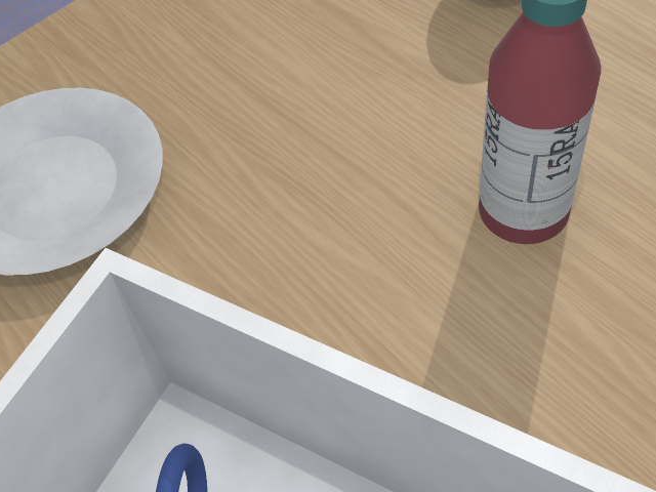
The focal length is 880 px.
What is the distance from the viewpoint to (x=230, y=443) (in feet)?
1.577

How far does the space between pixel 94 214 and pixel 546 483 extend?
0.351 m

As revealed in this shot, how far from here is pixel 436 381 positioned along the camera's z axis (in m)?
0.493

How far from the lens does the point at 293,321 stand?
20.61 inches

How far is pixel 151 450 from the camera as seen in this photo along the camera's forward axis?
0.483 m

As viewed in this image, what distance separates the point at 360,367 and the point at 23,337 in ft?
0.848

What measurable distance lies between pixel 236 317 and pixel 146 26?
14.64 inches

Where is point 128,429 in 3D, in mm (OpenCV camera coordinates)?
(-108, 100, 480)

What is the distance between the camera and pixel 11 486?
40.0 centimetres

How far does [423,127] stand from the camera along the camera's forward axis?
599 mm

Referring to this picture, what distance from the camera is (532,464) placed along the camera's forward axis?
13.40 inches

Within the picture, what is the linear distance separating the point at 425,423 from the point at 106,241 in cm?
27.0

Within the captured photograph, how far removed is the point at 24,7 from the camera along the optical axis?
1.886 metres

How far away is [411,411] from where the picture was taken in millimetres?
359

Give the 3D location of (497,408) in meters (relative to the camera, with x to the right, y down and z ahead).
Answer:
(0.092, 0.088, 0.481)

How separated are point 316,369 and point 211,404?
0.139 meters

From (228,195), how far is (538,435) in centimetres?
24.9

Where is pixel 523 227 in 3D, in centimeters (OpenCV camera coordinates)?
(11.6, -1.1, 52.4)
